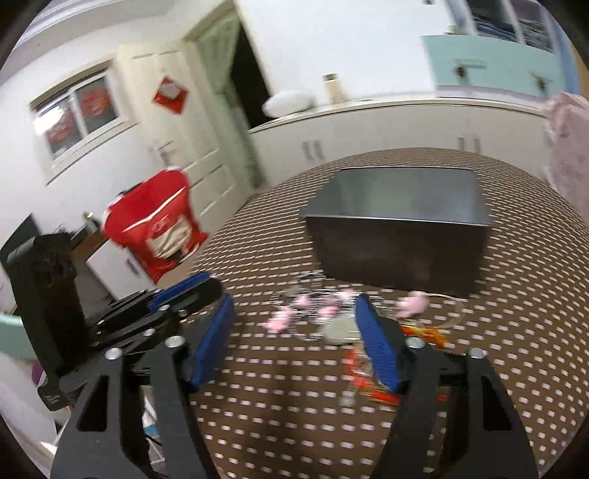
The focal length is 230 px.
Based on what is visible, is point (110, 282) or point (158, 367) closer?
point (158, 367)

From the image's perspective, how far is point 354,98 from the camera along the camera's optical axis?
119.1 cm

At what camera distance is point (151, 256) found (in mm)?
833

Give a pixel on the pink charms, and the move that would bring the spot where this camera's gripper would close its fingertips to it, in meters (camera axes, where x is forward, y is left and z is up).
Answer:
(327, 311), offset (0.037, -0.024, -0.017)

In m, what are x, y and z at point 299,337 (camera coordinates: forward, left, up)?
(0.163, -0.004, -0.074)

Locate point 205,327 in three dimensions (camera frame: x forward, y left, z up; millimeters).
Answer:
(85, 37, -36)

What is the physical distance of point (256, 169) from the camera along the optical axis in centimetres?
247.8

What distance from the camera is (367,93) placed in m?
1.124

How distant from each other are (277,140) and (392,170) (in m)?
1.102

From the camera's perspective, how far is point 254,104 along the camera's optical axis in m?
2.044

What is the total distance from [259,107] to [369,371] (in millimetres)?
2452

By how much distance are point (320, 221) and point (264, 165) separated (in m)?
1.263

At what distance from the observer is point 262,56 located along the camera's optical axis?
1268 millimetres

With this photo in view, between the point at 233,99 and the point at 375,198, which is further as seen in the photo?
the point at 233,99

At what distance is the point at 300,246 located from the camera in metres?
0.256

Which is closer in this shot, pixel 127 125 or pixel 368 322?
pixel 368 322

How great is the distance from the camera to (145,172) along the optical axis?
1.458m

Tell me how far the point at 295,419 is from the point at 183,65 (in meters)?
2.432
